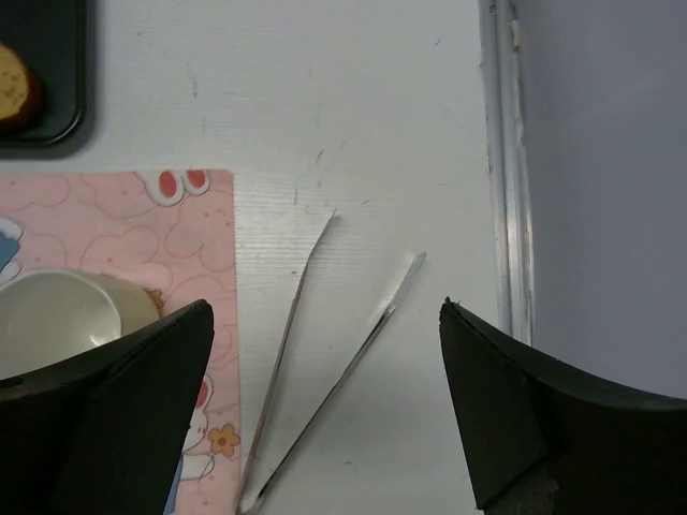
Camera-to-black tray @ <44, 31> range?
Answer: 0.360 metres
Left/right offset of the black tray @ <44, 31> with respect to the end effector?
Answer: left: 0.255 metres
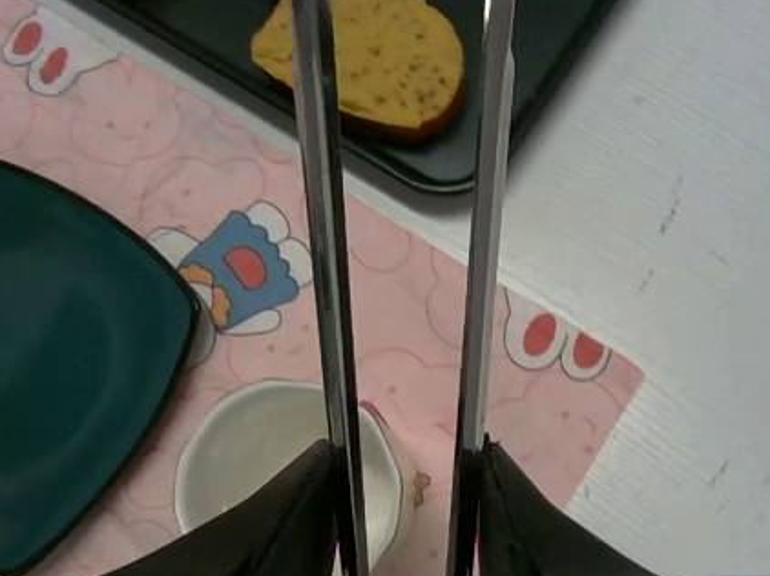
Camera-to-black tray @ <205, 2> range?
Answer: 0.410 metres
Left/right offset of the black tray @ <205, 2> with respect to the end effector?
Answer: left: 0.131 metres
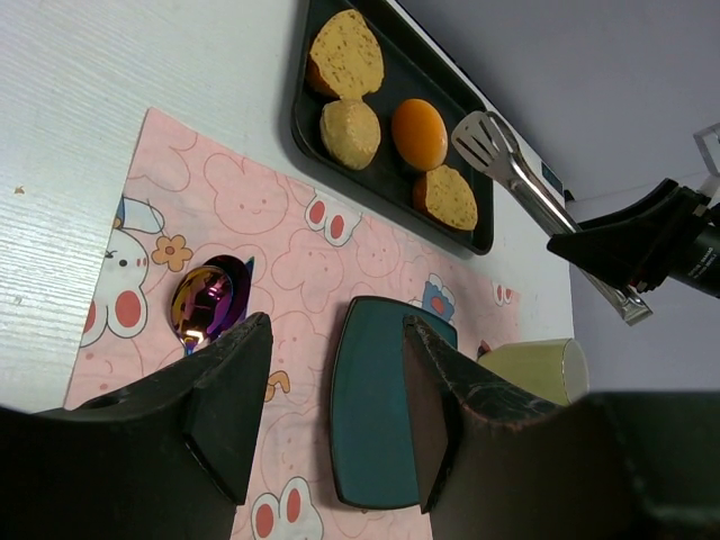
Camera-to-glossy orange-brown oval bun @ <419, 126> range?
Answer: 0.477 metres
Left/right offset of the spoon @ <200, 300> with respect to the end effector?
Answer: left: 0.092 metres
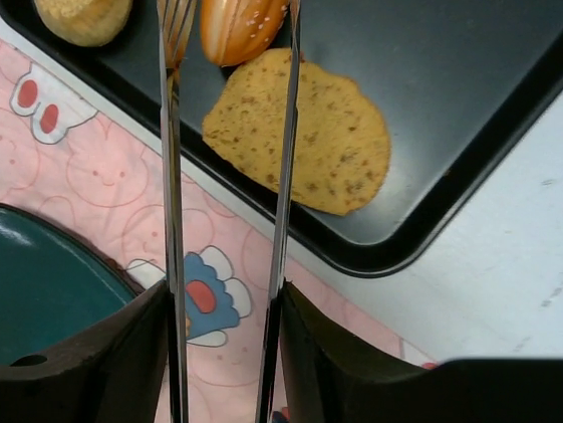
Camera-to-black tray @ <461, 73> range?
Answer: 0.230 metres
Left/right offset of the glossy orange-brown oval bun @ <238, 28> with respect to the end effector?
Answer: right: 0.003 metres
